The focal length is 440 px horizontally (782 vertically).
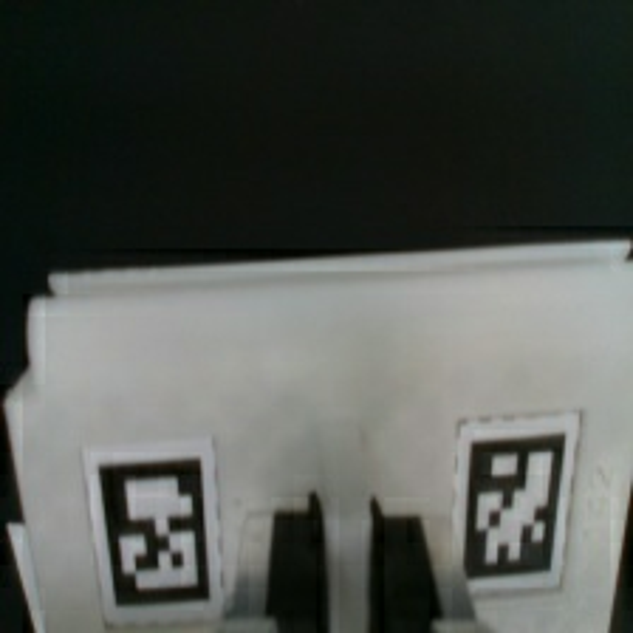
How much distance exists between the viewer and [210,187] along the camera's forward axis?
146 mm

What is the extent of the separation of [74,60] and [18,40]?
0.066 feet

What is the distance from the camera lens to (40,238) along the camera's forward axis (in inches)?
6.31

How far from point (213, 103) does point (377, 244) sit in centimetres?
5.7

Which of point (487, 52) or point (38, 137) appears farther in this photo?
point (38, 137)

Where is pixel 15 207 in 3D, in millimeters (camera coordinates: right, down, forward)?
(-108, -21, 159)

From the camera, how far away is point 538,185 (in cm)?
12.9

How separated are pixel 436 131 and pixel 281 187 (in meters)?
0.048

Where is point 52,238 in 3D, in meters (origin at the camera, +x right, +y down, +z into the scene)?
(-0.096, -0.015, 0.160)

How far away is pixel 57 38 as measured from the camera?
14.2 cm

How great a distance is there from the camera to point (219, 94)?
13.8 centimetres

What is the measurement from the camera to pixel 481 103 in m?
0.127

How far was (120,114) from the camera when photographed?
14.5cm

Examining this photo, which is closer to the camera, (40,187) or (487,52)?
(487,52)

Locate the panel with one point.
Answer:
(326, 354)

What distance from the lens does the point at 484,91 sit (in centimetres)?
12.6

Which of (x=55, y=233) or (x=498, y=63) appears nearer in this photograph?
(x=498, y=63)

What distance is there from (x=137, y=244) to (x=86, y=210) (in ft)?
0.062
